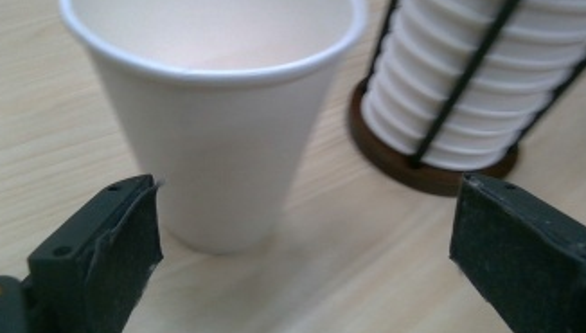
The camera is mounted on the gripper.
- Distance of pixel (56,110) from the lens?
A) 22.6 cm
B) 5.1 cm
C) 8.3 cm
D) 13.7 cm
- A) 22.6 cm
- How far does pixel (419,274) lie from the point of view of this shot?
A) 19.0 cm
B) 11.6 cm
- A) 19.0 cm
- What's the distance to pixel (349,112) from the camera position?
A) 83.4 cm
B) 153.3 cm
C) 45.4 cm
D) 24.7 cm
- D) 24.7 cm
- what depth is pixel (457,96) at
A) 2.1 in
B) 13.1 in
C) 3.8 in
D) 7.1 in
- D) 7.1 in
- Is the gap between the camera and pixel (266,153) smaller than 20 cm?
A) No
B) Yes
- B) Yes
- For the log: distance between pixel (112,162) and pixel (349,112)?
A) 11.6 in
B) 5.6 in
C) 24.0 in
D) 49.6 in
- B) 5.6 in
